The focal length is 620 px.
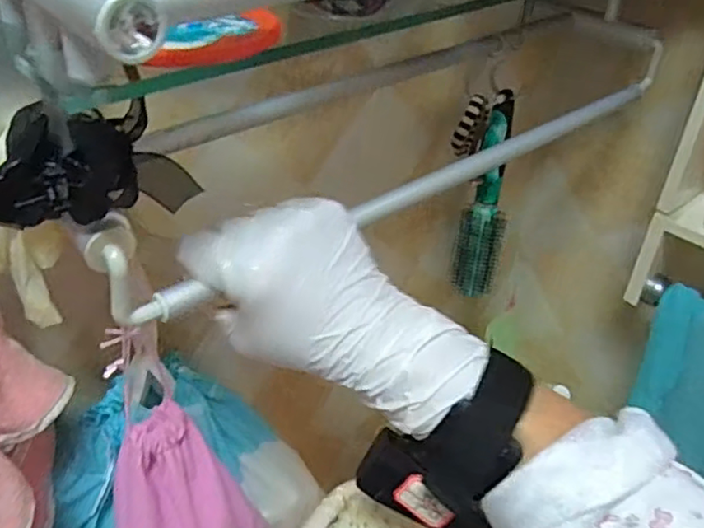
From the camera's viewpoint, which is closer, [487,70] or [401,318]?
[401,318]

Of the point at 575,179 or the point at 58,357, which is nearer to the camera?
the point at 58,357

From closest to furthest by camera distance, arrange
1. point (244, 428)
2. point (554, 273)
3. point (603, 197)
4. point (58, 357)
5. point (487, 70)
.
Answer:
point (58, 357) → point (244, 428) → point (487, 70) → point (603, 197) → point (554, 273)

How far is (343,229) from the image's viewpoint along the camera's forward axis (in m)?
0.308

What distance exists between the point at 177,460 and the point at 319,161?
23.9 cm

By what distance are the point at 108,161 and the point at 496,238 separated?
43.6 centimetres

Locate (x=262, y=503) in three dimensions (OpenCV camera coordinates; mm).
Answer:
(-69, 179, 478)

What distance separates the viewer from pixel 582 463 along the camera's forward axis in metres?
0.273

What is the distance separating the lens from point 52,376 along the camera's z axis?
32.1 cm

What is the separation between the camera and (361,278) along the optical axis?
0.305 metres

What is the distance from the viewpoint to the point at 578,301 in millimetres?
787

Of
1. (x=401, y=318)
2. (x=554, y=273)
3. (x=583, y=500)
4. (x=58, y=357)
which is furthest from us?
(x=554, y=273)

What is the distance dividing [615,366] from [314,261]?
24.15 inches

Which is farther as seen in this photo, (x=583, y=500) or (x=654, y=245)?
(x=654, y=245)

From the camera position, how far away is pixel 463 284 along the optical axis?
65.4cm

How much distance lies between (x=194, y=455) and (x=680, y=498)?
26.3 cm

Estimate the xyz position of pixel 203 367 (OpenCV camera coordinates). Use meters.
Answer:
(-0.121, 0.083, 0.502)

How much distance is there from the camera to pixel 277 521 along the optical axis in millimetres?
493

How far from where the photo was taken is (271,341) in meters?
0.295

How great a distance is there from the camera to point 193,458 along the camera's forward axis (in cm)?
39.3

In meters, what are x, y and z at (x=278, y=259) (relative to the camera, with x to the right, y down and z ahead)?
(-0.034, -0.003, 0.283)

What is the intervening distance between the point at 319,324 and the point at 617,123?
0.483m

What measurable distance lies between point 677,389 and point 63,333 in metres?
0.532
